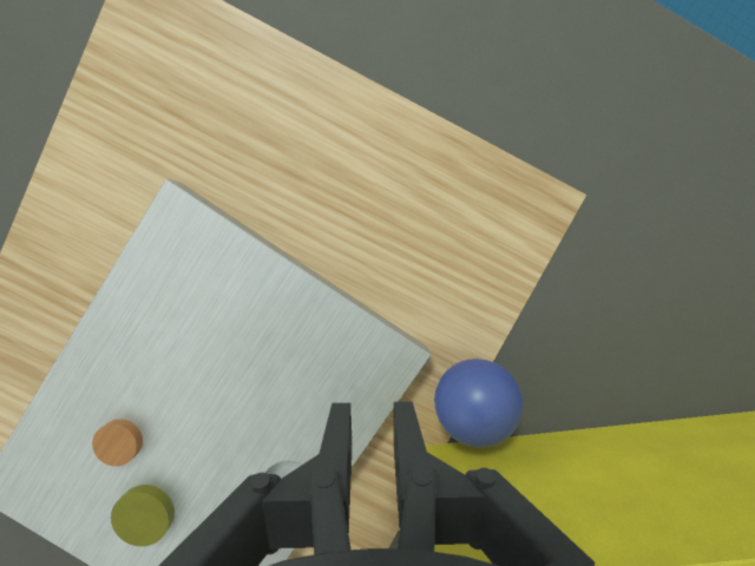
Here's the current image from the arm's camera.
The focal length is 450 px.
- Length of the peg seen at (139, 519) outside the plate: 0.7cm
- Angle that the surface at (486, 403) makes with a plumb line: 70°
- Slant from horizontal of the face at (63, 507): 0°
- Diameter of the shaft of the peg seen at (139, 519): 3.0cm
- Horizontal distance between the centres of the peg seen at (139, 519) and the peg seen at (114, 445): 4.2cm
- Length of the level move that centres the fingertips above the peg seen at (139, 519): 15.4cm
